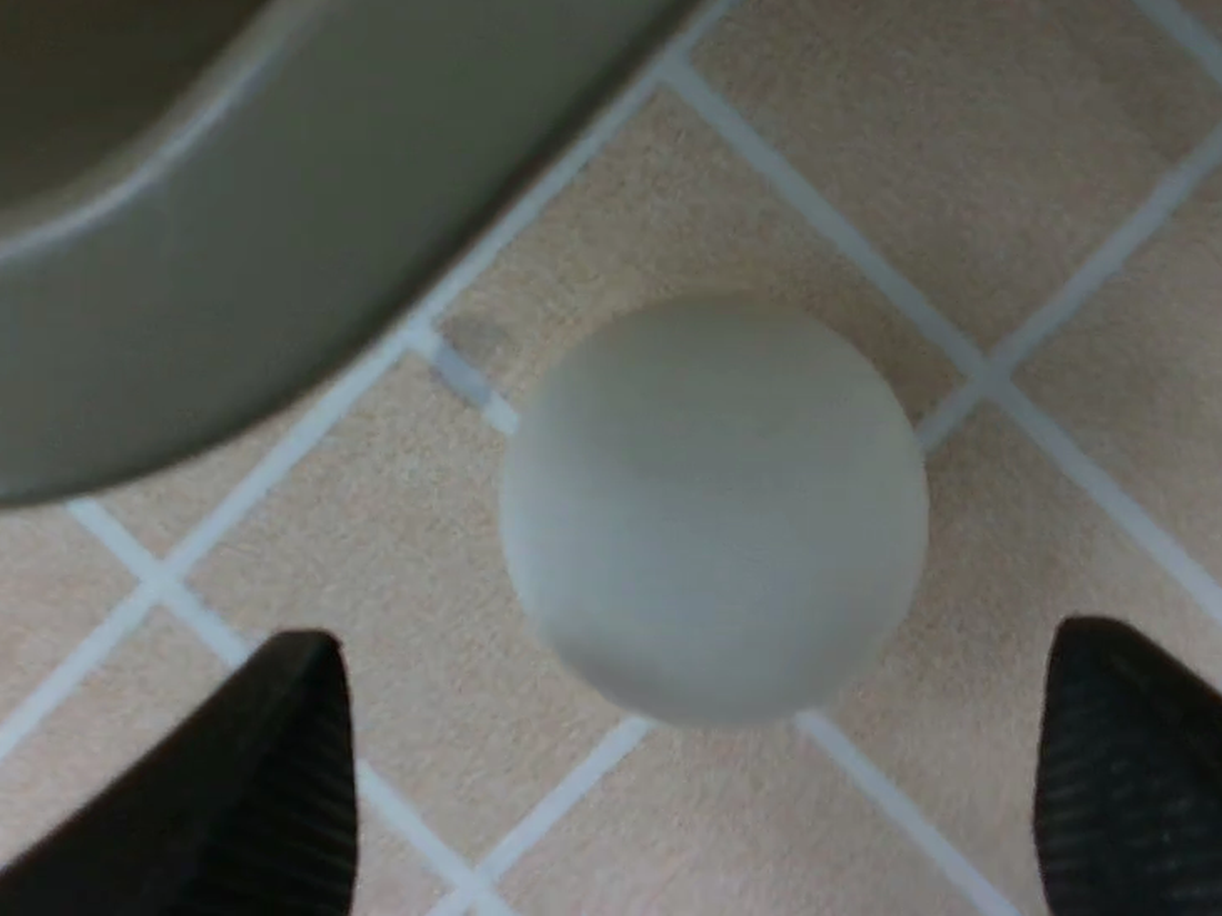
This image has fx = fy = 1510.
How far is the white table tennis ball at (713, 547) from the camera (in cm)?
12.8
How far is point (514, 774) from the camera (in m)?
0.162
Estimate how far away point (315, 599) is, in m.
0.162
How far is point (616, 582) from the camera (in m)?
0.125
